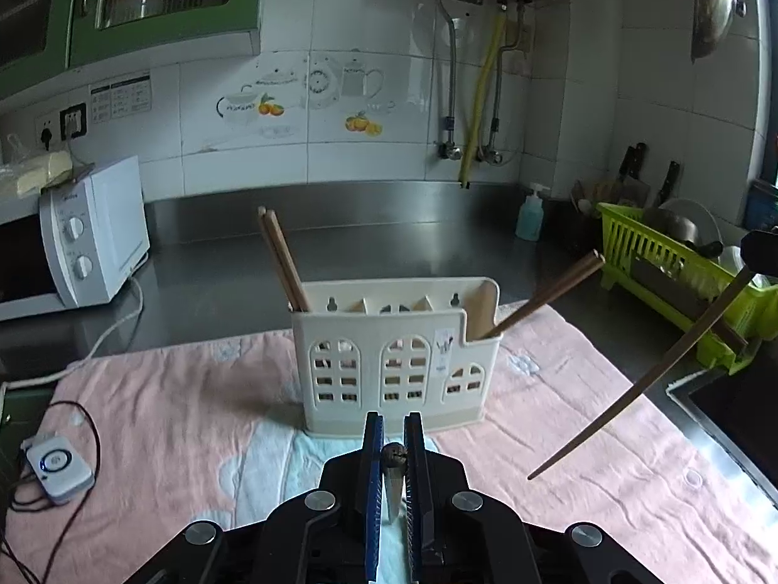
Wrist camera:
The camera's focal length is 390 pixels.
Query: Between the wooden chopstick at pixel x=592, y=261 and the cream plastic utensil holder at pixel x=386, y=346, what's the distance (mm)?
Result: approximately 189 mm
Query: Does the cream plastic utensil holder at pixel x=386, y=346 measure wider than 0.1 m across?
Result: yes
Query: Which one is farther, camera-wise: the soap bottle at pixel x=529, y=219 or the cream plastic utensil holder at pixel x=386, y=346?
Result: the soap bottle
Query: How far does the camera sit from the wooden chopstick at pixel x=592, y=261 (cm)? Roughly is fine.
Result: approximately 29 cm
